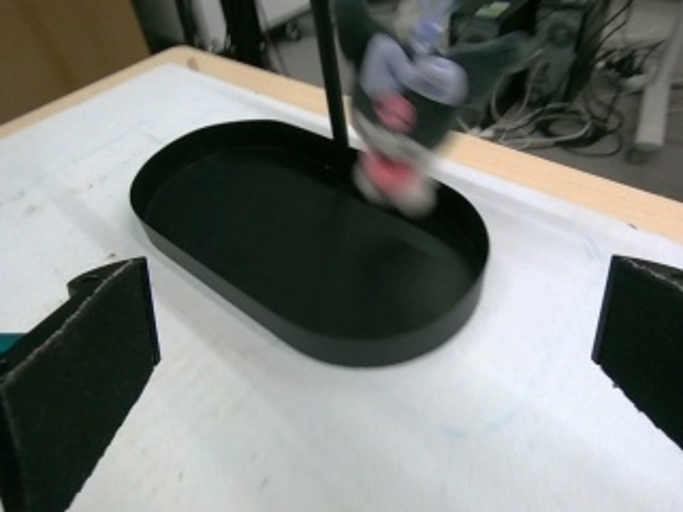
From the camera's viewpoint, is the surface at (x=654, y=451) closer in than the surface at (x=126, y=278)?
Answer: no
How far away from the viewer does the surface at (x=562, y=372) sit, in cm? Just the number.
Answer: 25.2
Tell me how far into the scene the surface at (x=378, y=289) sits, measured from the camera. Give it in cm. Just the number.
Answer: 30.4
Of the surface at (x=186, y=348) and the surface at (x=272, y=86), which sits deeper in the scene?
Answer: surface at (x=272, y=86)
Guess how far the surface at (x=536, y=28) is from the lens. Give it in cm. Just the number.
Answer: 148.3
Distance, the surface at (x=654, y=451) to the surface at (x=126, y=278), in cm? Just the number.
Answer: 24.6
